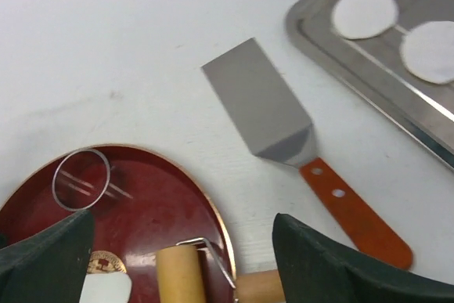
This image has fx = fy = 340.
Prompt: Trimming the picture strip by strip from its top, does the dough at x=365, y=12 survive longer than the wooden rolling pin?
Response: no

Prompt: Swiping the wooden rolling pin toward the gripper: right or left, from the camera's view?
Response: left

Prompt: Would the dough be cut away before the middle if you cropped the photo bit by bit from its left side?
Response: no

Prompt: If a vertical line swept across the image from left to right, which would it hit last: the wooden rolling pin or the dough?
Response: the dough

